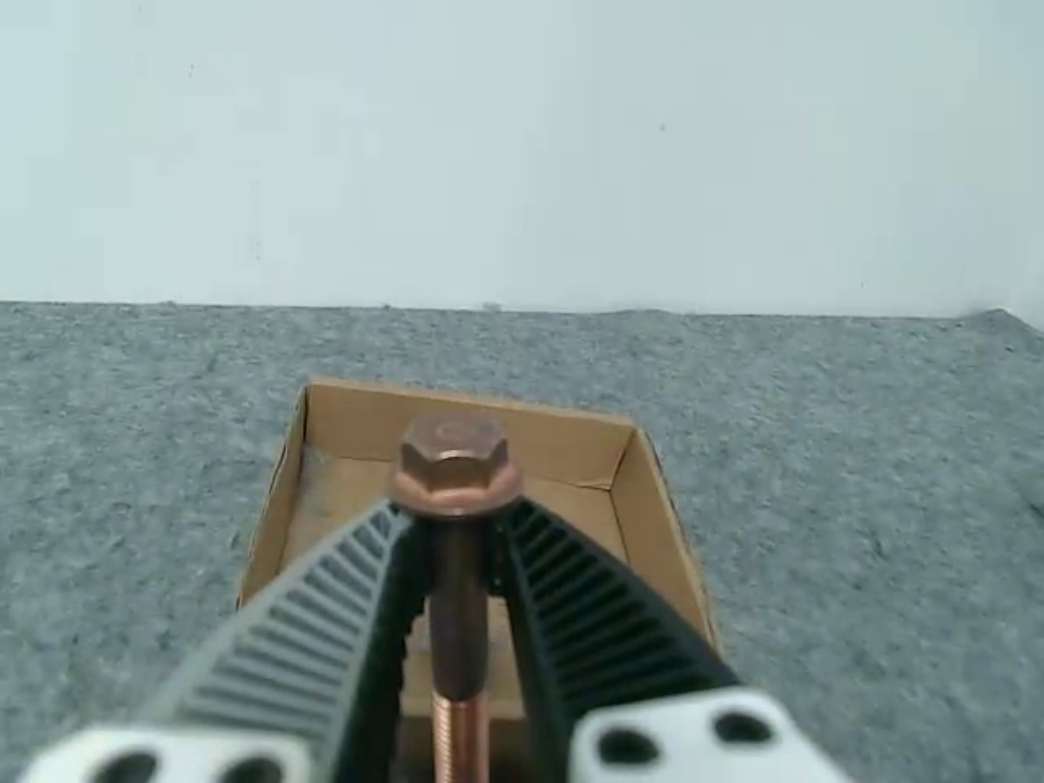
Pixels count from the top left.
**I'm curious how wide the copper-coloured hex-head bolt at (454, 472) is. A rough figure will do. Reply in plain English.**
The physical width of the copper-coloured hex-head bolt at (454, 472) comes out to 2 centimetres.

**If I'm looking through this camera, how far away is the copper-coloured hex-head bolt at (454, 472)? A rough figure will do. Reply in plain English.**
The range from the camera to the copper-coloured hex-head bolt at (454, 472) is 11 centimetres.

